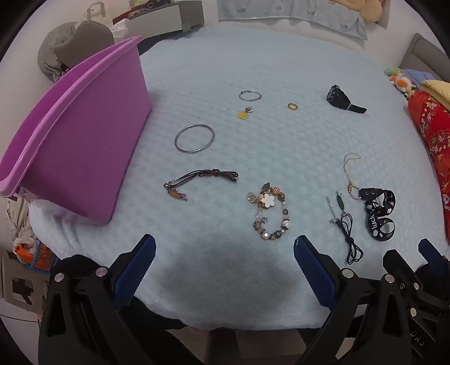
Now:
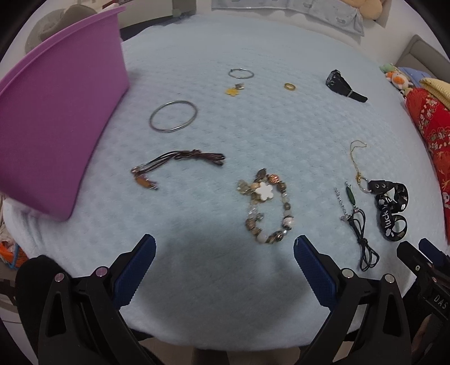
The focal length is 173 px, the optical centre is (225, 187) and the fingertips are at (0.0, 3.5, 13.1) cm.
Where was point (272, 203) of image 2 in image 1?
[273, 210]
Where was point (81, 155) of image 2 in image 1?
[118, 171]
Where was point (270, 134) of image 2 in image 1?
[274, 154]
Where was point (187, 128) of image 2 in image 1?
[207, 150]
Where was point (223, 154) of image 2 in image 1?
[237, 172]
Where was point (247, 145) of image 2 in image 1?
[256, 164]
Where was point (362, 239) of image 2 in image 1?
[349, 238]
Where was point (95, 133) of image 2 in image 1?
[127, 152]
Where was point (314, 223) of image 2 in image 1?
[308, 226]
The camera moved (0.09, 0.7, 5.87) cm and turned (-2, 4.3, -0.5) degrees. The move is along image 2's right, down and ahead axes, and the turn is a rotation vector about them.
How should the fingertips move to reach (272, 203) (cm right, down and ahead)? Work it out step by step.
Same point in image 1: (273, 210)
Lens distortion: too large to triangulate
Depth by eye ≈ 17.3 cm
Right of the camera = (x - centre x) × depth / focal length = (272 - 225) × 17.3 / 173 = 4.7 cm
Down from the camera = (y - centre y) × depth / focal length = (203 - 187) × 17.3 / 173 = 1.6 cm
Offset = (right, down, depth) - fingertips = (4.7, 1.6, 17.3) - (0.0, 3.5, 13.1) = (4.7, -1.9, 4.2) cm
Between the fingers? no
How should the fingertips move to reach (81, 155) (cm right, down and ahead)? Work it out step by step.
Same point in image 1: (118, 171)
Lens distortion: too large to triangulate
Depth by eye ≈ 16.7 cm
Right of the camera ≈ -19.2 cm
Down from the camera ≈ -4.2 cm
Offset = (right, down, depth) - fingertips = (-19.2, -4.2, 16.7) - (0.0, 3.5, 13.1) = (-19.2, -7.7, 3.6) cm
Between the fingers? no
